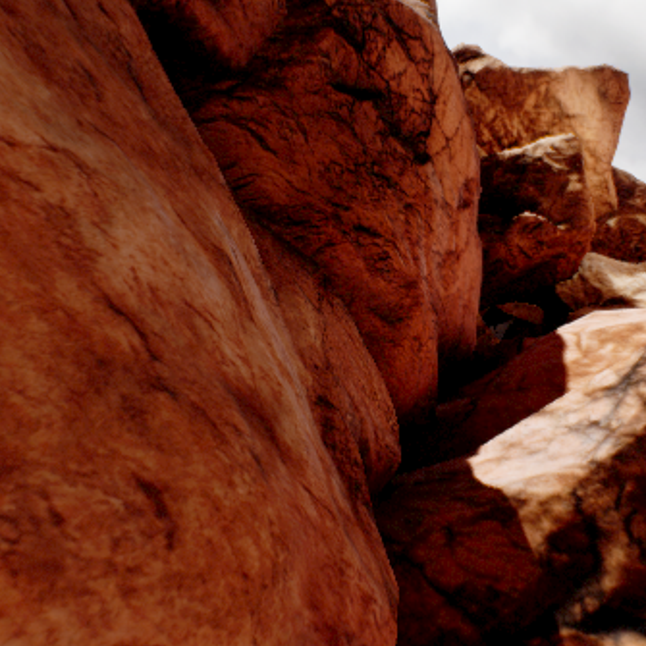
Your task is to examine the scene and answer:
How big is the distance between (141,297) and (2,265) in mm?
1310

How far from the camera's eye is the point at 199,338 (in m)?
6.88

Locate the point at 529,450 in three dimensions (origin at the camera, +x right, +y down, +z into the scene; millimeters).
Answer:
(4494, 2726, 12990)

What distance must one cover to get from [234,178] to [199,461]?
10141 millimetres

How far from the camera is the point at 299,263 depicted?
13.5 m

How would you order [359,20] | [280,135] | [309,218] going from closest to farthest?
1. [309,218]
2. [280,135]
3. [359,20]

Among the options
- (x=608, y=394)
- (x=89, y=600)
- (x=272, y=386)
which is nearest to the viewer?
(x=89, y=600)

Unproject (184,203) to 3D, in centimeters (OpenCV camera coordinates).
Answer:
(-174, -157, 819)

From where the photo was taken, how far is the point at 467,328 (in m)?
23.9

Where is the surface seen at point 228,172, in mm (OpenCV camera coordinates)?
(-2124, -3554, 14673)

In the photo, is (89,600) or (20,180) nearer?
(89,600)

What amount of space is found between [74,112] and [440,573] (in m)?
8.72

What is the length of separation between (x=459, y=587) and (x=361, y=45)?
55.3 feet

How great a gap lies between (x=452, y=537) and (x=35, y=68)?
9272 mm

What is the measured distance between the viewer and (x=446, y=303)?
833 inches

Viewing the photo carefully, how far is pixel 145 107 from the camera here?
951cm

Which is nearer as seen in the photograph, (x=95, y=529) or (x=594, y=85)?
(x=95, y=529)

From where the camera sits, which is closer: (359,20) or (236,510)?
(236,510)

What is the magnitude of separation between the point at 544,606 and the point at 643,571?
6.69 feet

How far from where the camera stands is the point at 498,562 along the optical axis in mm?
10573

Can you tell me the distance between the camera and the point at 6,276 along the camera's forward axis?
204 inches

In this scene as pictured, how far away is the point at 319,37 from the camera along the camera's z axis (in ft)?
63.7

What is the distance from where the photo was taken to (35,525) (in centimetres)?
455
